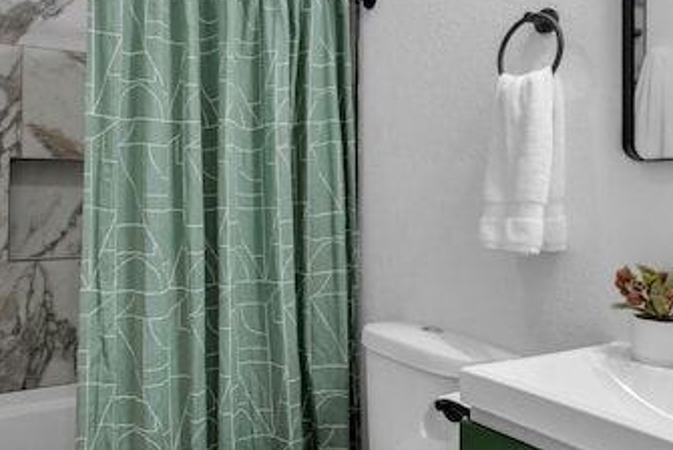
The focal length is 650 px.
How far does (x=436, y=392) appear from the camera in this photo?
154 cm

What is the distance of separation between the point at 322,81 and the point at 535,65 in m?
0.70

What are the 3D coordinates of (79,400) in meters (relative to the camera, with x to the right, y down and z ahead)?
(-0.66, 0.45, 1.63)

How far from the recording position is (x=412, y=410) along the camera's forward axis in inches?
62.9

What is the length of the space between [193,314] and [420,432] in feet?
2.19

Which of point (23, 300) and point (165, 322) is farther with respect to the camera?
point (23, 300)

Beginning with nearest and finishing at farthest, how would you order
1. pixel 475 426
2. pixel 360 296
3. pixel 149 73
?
pixel 475 426
pixel 149 73
pixel 360 296

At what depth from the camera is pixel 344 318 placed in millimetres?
2027

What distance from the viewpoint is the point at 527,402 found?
102 centimetres

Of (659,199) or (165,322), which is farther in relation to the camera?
(165,322)

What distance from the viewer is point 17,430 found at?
2.23 m

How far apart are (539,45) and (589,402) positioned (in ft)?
2.77

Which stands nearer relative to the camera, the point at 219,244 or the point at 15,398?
the point at 219,244

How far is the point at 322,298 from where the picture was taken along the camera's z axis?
1999 mm

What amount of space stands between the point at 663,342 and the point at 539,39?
0.72 m

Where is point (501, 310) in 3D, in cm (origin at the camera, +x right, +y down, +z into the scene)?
(39, 20, 160)

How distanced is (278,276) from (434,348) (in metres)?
0.54

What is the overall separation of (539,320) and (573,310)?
9 cm

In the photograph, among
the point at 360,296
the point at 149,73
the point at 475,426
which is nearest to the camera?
the point at 475,426

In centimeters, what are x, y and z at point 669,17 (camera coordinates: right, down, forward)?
(62, -39, 126)

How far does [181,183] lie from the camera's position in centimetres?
178

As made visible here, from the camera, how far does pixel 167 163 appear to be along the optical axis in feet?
5.65

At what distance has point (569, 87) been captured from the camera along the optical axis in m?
1.44
